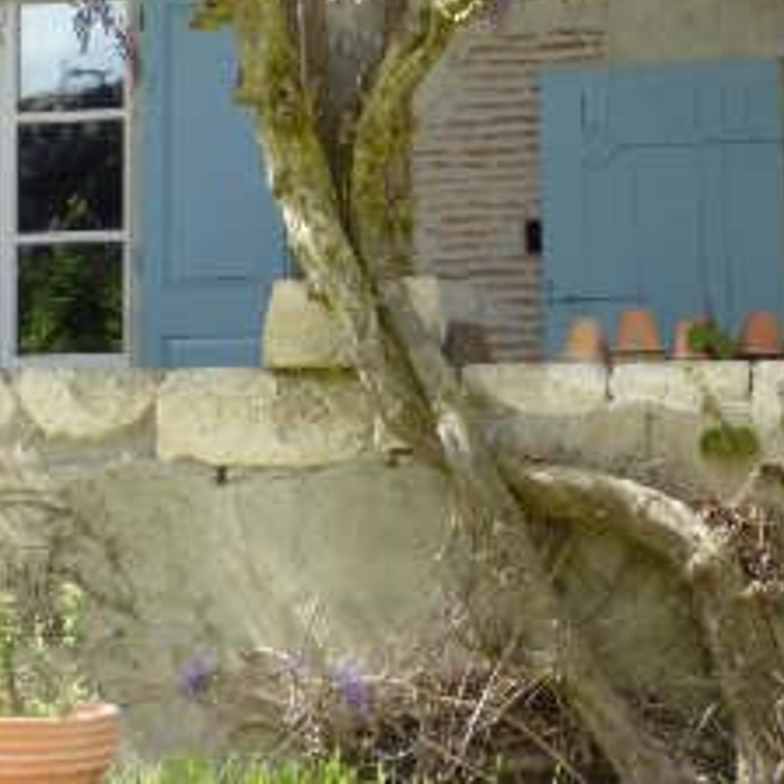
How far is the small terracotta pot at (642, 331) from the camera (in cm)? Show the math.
Opposite edges: (612, 348), (665, 348)
True size ≈ 11.7 cm
Apparent size = 665 − 612 = 53 px
Focal length ≈ 2350 px
Depth = focal length × true size / apparent size = 2350 × 11.7 / 53 = 518.8 cm
